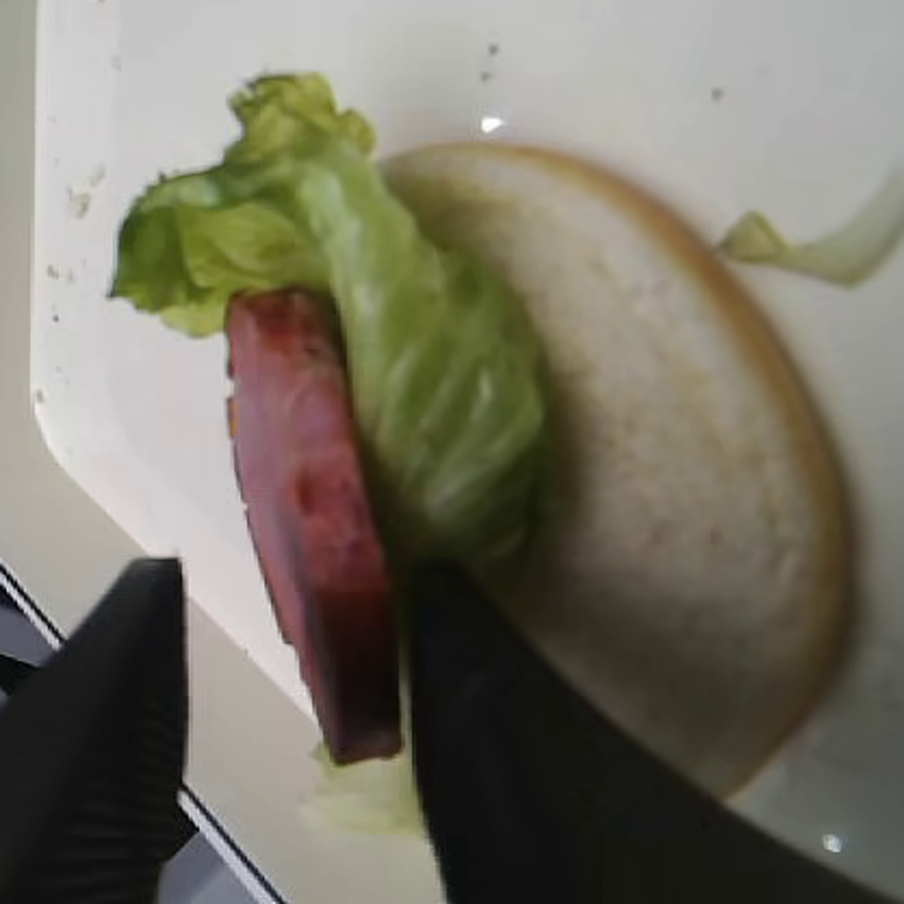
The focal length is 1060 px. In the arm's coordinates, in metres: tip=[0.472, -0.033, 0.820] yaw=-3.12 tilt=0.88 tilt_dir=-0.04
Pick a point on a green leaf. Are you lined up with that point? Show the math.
Green leaf: pixel (360, 298)
Going straight down, the gripper lands at: (298, 643)
Error right in the picture ≈ -0.002 m
Error up in the picture ≈ 0.037 m
Picture right, in the arm's axes = (cos(yaw), sin(yaw)) = (cos(-3.12), sin(-3.12)) = (-1.000, -0.022)
Picture up, in the arm's axes = (-sin(yaw), cos(yaw)) = (0.022, -1.000)
Move = error right × picture right + error up × picture up = -0.002 × (-1.000, -0.022) + 0.037 × (0.022, -1.000) = (0.003, -0.037) m
Target = tip + move = (0.472, -0.033) + (0.003, -0.037) = (0.475, -0.070) m
Distance to move = √(0.003² + (-0.037)²) = 0.037 m
Lined up (within 0.02 m)? 0.037 ≥ 0.02, so no
